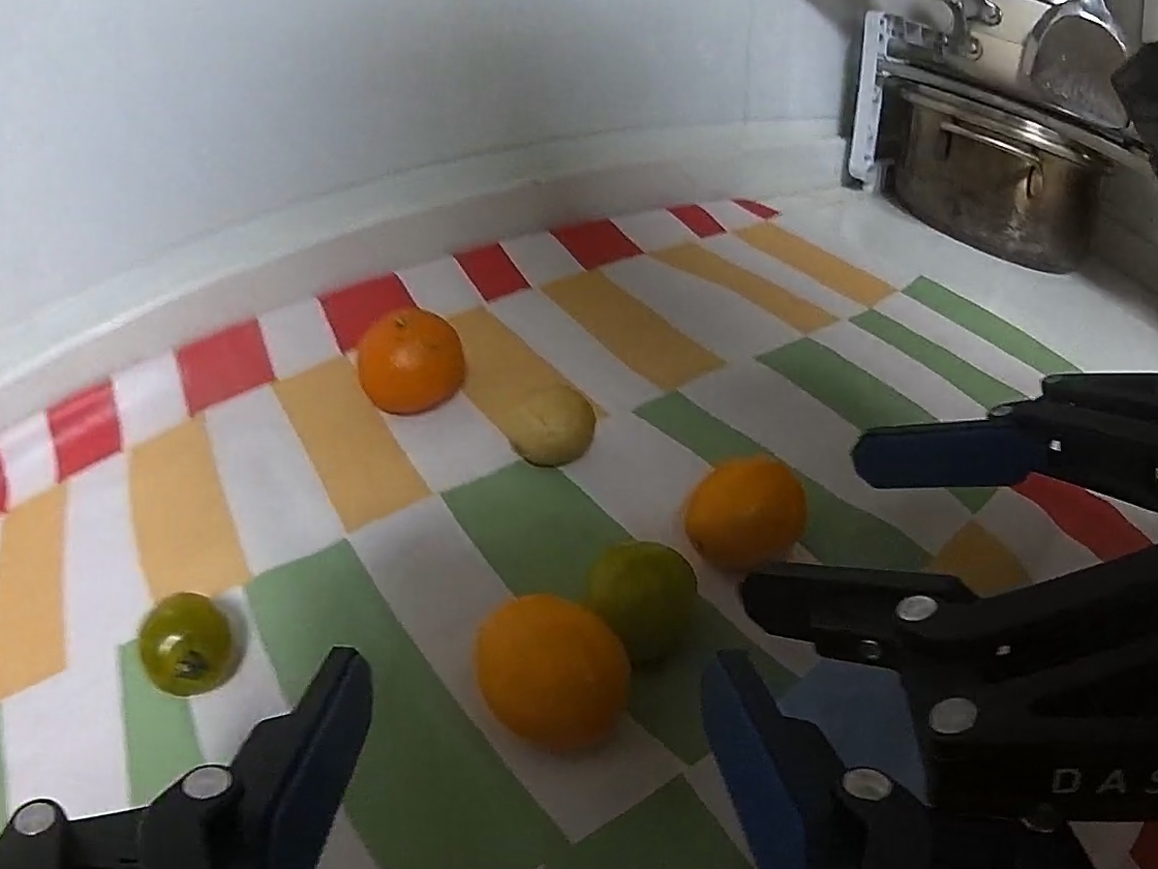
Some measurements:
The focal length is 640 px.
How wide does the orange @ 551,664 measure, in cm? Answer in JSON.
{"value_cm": 4}
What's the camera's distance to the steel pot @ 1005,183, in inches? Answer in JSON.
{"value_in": 13}
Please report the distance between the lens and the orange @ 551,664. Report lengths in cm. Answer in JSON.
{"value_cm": 13}
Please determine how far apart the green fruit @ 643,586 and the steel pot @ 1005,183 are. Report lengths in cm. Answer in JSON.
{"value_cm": 45}
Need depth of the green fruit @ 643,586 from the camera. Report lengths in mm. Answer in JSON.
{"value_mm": 147}
